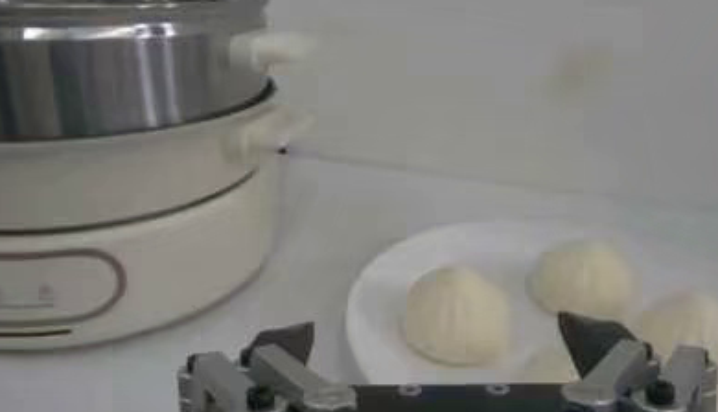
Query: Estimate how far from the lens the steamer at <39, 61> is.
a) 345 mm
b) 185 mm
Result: a
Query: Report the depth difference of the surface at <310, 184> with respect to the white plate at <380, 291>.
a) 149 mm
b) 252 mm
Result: b
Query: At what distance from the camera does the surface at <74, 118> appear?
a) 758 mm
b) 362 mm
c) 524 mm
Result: b
